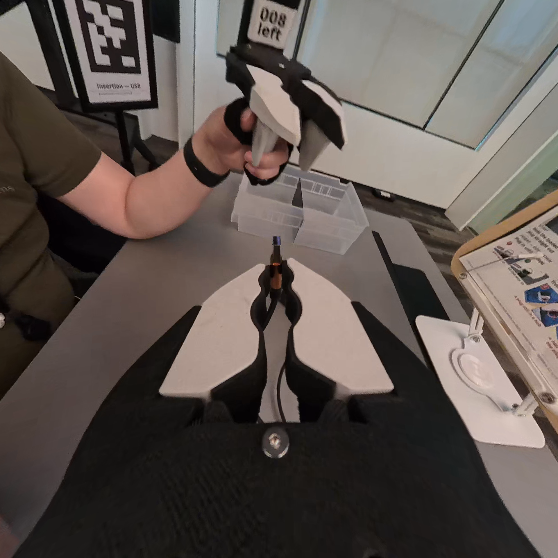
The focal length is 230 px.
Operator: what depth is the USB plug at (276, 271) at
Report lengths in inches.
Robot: 5.3 inches
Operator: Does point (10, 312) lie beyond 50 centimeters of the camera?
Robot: no
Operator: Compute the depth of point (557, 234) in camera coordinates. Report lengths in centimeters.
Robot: 32.9 centimeters
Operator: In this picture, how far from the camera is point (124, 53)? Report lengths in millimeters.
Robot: 648 millimeters
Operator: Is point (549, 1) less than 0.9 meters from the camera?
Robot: no
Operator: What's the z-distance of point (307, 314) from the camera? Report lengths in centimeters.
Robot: 9.0 centimeters
